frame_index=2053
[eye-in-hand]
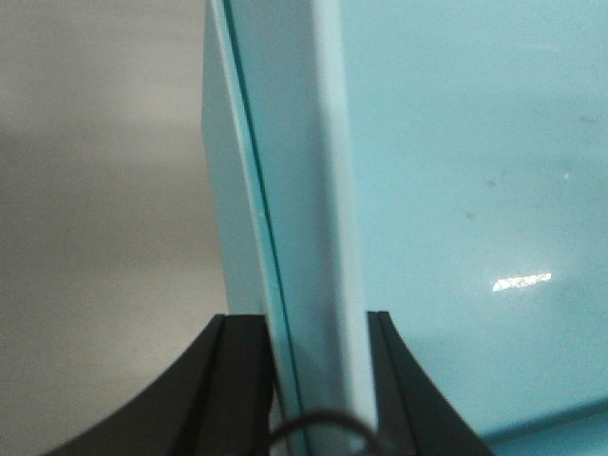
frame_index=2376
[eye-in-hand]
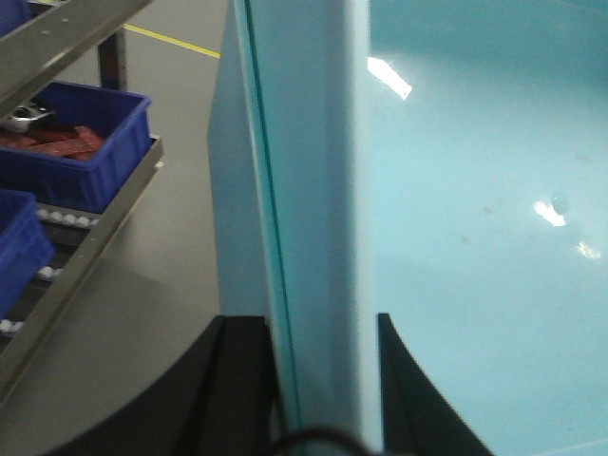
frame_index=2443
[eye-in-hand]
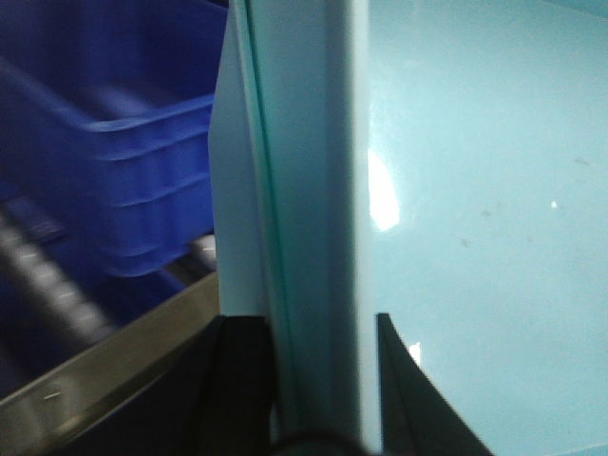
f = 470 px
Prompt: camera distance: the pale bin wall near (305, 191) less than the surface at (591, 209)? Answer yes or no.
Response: yes

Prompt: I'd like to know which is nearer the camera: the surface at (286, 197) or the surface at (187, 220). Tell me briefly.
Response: Closer: the surface at (286, 197)

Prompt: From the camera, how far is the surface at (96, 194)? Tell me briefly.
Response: 432 mm, roughly.

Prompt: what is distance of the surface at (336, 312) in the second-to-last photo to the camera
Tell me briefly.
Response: Depth: 90 mm.

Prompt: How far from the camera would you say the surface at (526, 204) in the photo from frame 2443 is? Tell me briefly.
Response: Around 213 mm.

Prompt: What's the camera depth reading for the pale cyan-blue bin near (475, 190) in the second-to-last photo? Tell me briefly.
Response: Approximately 218 mm.

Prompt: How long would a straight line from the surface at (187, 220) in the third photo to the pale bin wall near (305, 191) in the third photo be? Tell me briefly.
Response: ~424 mm

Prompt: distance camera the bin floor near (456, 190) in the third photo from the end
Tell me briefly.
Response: 178 mm from the camera.

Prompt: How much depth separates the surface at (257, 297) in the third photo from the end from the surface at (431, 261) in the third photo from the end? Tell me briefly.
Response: 56 mm farther.

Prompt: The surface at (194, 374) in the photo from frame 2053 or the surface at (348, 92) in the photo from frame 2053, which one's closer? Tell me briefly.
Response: The surface at (194, 374) in the photo from frame 2053, I think.

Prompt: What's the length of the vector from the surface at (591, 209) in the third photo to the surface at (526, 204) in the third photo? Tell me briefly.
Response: About 41 mm apart.

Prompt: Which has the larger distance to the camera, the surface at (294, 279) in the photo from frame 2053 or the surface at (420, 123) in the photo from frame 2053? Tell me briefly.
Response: The surface at (420, 123) in the photo from frame 2053, by depth.

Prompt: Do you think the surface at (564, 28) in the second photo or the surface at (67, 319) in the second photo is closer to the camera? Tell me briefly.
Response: The surface at (564, 28) in the second photo, by the look of it.

